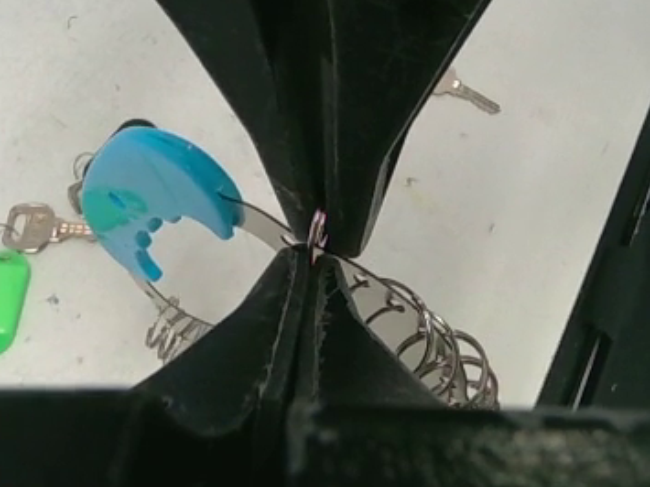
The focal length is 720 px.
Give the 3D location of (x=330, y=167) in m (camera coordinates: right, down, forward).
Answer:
(0.001, -0.013, 0.125)

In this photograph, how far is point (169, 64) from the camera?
1.295 ft

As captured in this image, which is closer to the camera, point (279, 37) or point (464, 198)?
point (279, 37)

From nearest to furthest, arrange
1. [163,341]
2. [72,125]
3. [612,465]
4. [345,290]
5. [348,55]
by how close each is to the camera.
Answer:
[612,465] < [348,55] < [345,290] < [163,341] < [72,125]

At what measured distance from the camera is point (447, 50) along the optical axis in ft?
0.285

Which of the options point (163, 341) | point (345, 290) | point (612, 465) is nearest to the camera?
point (612, 465)

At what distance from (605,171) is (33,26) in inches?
13.24

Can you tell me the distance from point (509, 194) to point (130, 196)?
10.14 inches

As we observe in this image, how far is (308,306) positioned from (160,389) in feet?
0.117

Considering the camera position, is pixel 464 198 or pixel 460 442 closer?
pixel 460 442

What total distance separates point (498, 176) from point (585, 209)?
5.3 cm

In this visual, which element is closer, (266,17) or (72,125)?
(266,17)

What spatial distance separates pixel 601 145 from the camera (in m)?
0.426

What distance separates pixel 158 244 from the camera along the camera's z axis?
1.162ft

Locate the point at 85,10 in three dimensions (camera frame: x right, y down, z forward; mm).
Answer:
(-136, -132, 399)

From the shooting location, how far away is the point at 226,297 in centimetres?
35.0

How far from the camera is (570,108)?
1.417 ft

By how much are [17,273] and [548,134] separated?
29.8cm

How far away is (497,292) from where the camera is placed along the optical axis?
37.7 cm

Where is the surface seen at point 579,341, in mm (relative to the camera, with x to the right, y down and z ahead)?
(133, 51, 379)

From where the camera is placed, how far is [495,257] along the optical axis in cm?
38.4

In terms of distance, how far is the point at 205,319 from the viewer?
13.57 inches

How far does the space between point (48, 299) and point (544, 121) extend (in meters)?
0.291
